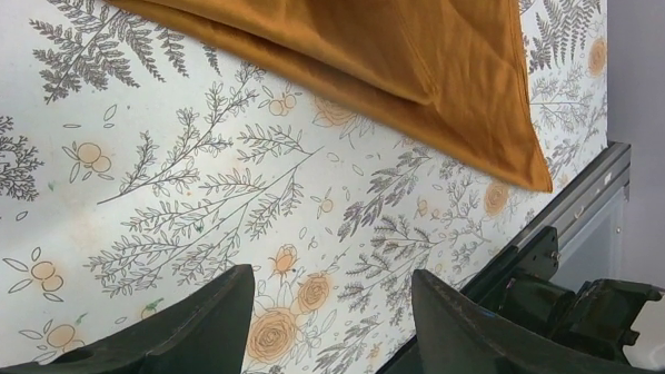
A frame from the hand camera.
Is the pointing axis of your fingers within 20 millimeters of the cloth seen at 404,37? No.
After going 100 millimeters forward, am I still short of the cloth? Yes.
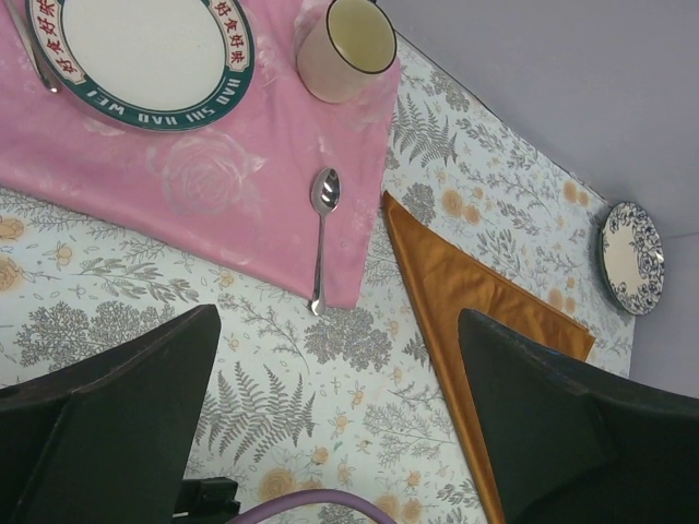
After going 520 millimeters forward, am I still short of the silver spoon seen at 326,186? No.
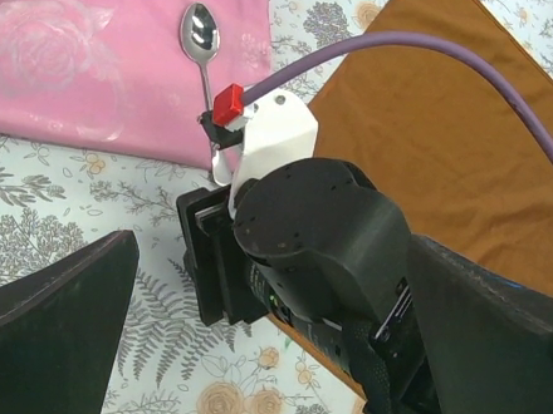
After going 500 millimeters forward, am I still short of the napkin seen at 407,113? No.
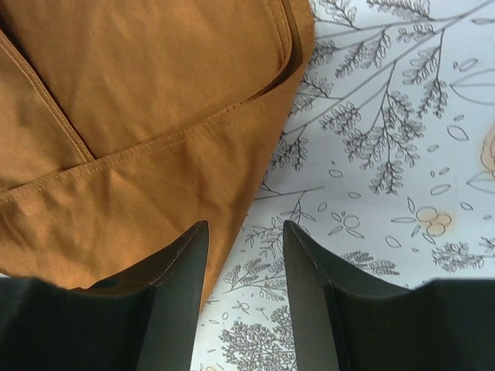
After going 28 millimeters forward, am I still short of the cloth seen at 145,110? Yes.
